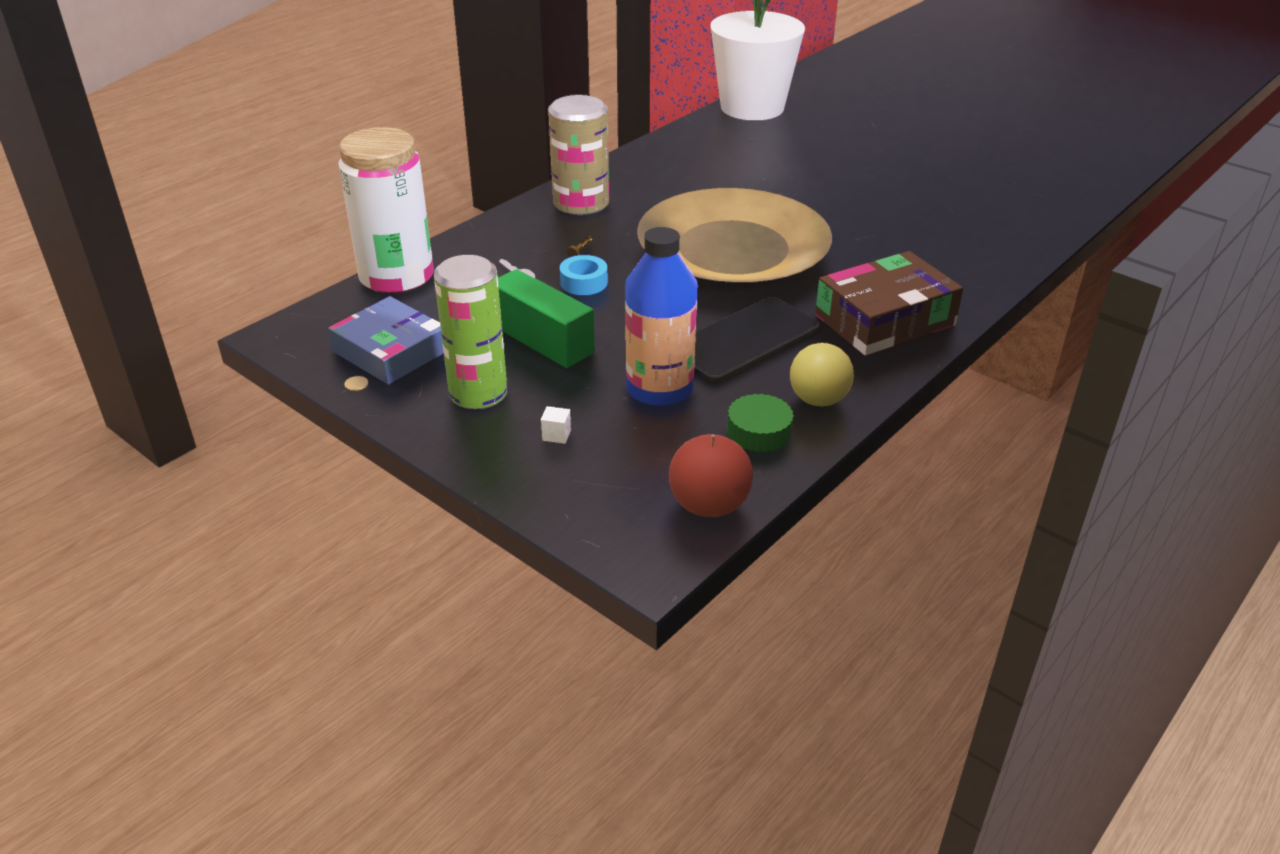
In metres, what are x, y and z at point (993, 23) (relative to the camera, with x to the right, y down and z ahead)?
(0.576, -0.657, 1.836)

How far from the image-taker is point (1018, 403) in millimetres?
2505

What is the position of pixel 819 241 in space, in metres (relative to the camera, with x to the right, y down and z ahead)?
(0.196, -0.202, 1.230)

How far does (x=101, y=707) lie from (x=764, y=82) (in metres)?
1.44

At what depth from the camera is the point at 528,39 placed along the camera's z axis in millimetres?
2756

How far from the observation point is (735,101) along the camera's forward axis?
1518 millimetres

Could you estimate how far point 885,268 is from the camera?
3.711 feet

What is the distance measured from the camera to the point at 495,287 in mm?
958

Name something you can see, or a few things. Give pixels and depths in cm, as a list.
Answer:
- can [471, 331]: 96.3 cm
- box [888, 302]: 108.1 cm

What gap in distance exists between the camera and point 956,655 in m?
1.94

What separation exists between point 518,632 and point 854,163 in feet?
3.32

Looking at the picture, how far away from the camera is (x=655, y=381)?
3.313 ft

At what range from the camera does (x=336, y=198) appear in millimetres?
3277

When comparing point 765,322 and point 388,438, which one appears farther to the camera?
point 765,322

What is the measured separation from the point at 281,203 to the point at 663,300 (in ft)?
8.47

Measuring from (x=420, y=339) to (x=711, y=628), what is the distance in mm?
1077

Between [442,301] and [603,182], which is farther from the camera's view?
[603,182]

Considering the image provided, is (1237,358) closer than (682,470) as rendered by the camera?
Yes
